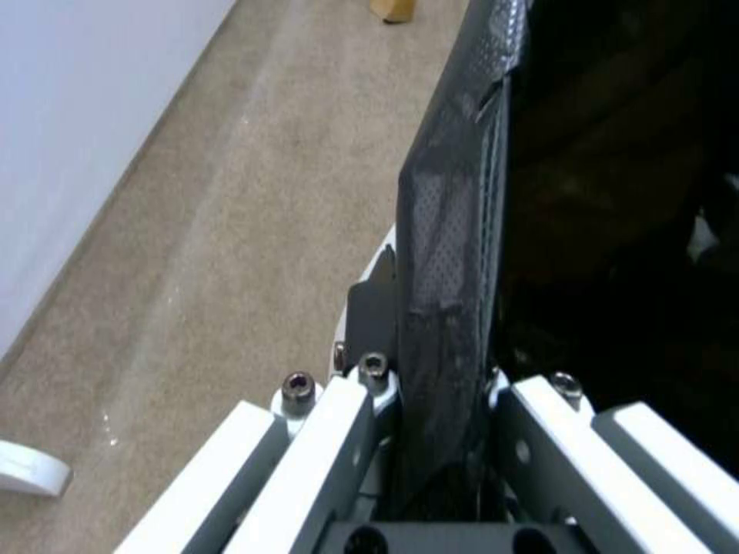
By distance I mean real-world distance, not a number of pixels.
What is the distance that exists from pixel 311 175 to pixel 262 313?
253 mm

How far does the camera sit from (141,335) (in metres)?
0.522

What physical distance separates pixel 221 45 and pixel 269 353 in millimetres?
739

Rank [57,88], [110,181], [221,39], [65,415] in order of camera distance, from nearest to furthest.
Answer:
[65,415]
[57,88]
[110,181]
[221,39]

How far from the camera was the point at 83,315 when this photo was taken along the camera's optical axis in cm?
53.7

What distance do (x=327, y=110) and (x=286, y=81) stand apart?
0.137 metres

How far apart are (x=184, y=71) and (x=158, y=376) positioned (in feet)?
1.922

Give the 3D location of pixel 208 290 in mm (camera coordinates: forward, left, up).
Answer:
(568, 244, -18)

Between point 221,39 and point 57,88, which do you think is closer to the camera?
point 57,88

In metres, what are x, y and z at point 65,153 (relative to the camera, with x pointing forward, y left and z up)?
(0.544, 0.448, 0.134)

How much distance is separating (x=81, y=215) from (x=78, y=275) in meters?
0.071

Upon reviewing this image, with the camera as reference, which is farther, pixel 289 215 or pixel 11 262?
pixel 289 215

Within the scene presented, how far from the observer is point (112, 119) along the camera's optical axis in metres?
0.634

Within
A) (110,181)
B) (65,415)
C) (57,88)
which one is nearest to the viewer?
(65,415)

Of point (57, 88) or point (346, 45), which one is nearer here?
point (57, 88)

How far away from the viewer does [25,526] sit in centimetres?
40.1

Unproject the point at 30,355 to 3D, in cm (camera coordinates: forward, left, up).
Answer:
(50.1, 46.0, -8.3)

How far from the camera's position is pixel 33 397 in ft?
1.549

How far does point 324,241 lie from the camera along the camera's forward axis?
2.053 ft

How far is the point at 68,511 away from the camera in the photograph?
408mm

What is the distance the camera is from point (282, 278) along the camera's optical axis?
58.3 centimetres

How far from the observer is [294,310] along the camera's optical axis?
21.77 inches

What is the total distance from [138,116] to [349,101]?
42.5 cm
